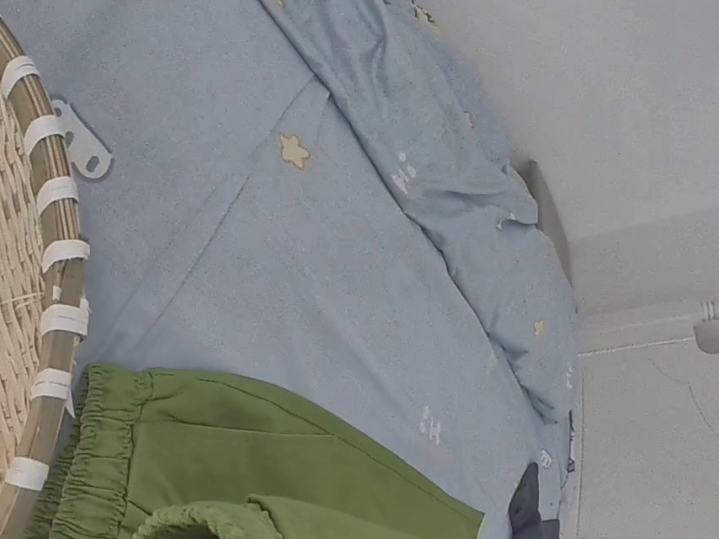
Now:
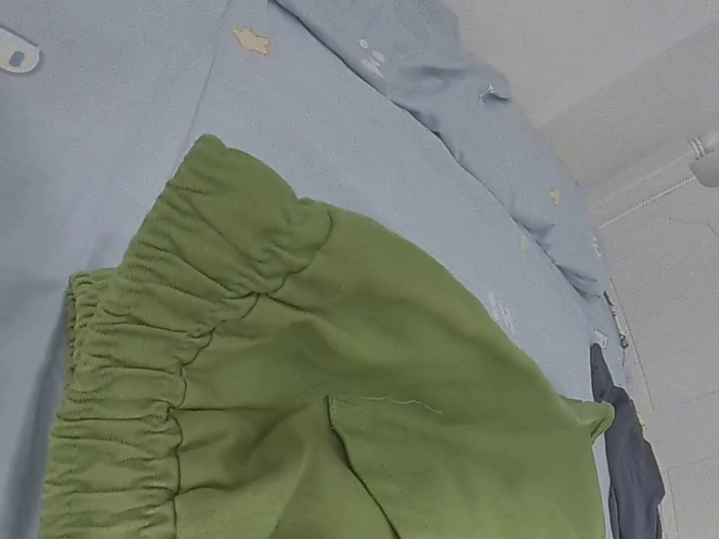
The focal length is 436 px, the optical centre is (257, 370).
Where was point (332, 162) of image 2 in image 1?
[319, 280]
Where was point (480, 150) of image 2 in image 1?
[477, 273]
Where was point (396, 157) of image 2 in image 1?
[387, 275]
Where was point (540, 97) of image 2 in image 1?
[582, 213]
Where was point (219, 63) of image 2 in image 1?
[254, 178]
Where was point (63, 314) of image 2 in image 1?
[78, 386]
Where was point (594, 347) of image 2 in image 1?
[532, 467]
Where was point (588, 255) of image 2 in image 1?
[555, 384]
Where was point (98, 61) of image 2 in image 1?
[154, 172]
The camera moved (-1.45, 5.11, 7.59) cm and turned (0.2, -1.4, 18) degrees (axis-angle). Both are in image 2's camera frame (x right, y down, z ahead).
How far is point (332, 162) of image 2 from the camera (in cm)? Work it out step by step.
Match in image 1: (319, 280)
Lens distortion: too large to triangulate
Estimated depth: about 26.3 cm
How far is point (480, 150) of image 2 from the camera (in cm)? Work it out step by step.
Match in image 1: (477, 273)
Lens distortion: too large to triangulate
Estimated depth: about 45.7 cm
